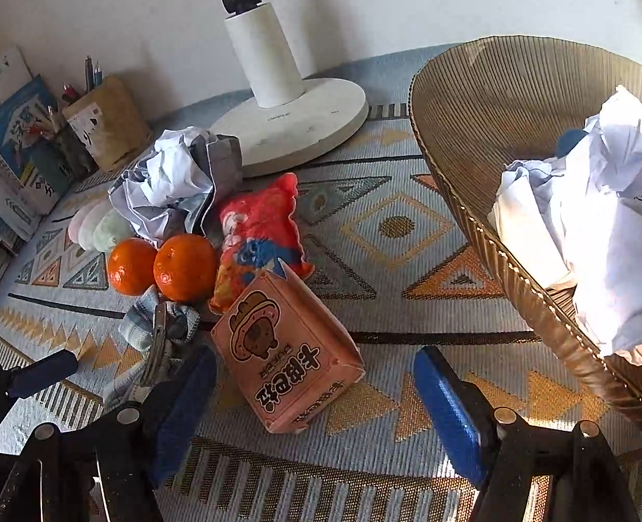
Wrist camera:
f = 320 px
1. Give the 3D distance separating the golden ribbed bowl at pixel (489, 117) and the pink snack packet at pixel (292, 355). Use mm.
166 millimetres
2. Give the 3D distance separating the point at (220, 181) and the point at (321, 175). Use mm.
72 millimetres
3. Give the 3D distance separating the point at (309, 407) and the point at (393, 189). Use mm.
136 millimetres
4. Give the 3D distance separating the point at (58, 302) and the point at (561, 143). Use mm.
398 millimetres
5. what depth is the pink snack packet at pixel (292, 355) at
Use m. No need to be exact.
0.11 metres
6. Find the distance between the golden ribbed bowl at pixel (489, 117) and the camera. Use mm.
154 millimetres
